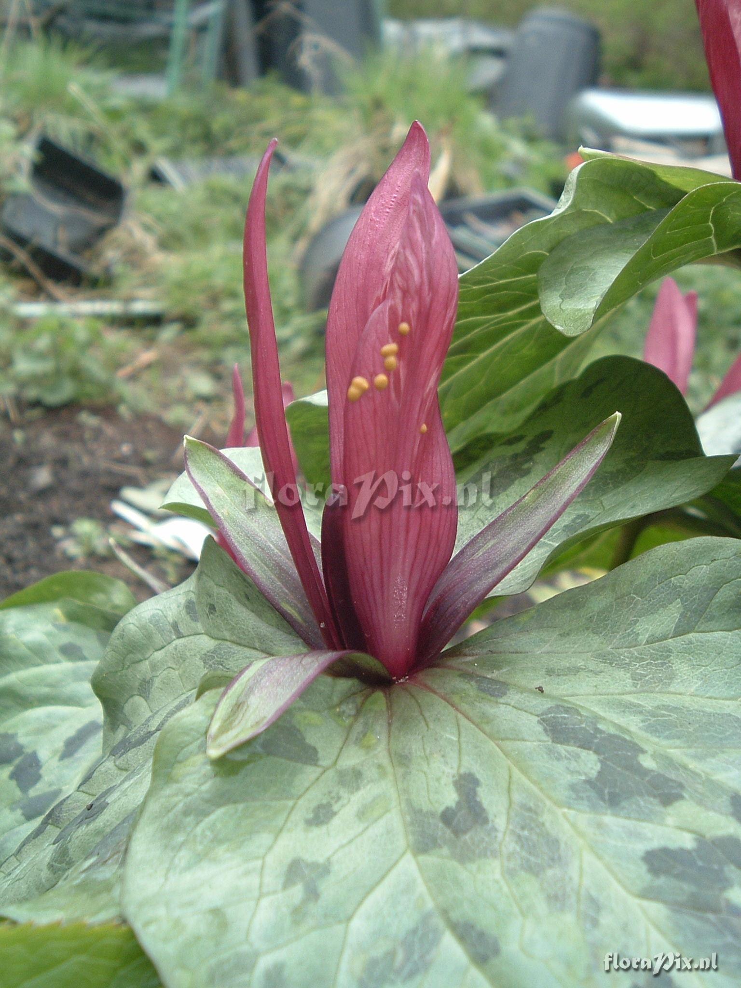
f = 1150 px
width check, the trillium flower seen at column 374, row 464 vs 4 centimeters: is it wider
Reply YES or NO. YES
Calculate the distance from the mottled green leaf seen at column 621, row 477 to the upright maroon petal seen at column 272, row 401. ~6.1 centimeters
So how long's the upright maroon petal seen at column 272, row 401? ~6.5 centimeters
Depth reading at the trillium flower seen at column 374, row 464? ~15.0 centimeters
